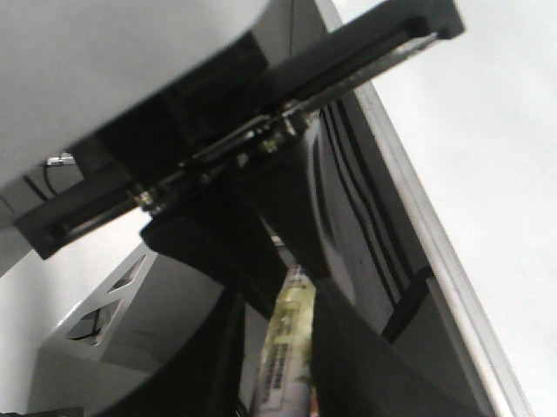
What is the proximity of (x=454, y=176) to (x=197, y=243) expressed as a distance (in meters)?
0.256

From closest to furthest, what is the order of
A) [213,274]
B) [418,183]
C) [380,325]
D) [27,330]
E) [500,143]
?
[213,274], [500,143], [418,183], [27,330], [380,325]

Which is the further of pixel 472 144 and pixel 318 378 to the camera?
pixel 472 144

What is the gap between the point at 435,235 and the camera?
31.6 centimetres

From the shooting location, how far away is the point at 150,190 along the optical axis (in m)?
0.123

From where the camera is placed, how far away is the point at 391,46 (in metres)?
0.116

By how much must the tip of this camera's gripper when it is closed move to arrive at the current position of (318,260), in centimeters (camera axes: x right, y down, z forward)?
(1.1, -1.3, 1.6)

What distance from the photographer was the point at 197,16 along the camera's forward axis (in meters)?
0.050

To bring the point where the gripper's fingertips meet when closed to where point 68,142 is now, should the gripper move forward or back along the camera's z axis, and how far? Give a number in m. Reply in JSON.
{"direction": "back", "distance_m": 0.060}

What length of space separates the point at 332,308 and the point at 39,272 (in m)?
0.472

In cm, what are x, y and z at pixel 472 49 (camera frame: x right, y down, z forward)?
(16.2, -12.8, 36.6)

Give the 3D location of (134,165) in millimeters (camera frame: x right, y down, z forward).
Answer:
(-41, -10, 120)

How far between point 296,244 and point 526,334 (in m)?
0.206

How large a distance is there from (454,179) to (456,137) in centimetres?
3.7

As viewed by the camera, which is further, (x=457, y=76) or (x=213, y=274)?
(x=457, y=76)

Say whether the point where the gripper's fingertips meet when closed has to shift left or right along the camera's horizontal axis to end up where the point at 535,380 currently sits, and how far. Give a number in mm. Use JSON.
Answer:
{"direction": "right", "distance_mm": 147}

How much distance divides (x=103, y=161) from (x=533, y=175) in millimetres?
281

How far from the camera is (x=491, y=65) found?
34.8 centimetres

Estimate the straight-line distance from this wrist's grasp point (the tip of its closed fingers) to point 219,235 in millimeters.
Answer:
32

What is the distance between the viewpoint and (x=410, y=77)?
1.295ft

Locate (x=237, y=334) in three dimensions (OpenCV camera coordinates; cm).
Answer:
(-1.0, 3.1, 9.7)

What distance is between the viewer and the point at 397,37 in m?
0.114

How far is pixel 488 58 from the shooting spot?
353 millimetres

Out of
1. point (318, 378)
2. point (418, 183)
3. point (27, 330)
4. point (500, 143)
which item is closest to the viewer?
point (318, 378)

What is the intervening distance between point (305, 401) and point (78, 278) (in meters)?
0.436

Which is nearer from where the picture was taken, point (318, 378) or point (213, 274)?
point (318, 378)

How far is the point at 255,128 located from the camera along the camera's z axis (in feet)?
0.366
